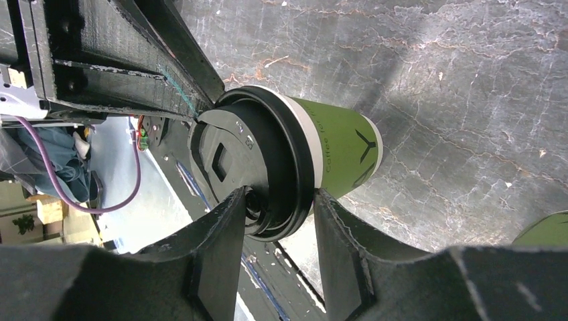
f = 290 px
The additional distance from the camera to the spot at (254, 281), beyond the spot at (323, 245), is 10.0 in.
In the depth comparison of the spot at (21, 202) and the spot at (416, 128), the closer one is the spot at (416, 128).
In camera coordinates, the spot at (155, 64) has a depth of 5.9 in.
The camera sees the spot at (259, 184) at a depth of 5.5 in.
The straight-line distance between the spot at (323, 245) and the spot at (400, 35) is 6.8 in.
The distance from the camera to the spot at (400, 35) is 8.1 in.
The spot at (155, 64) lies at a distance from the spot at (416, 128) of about 6.9 in.
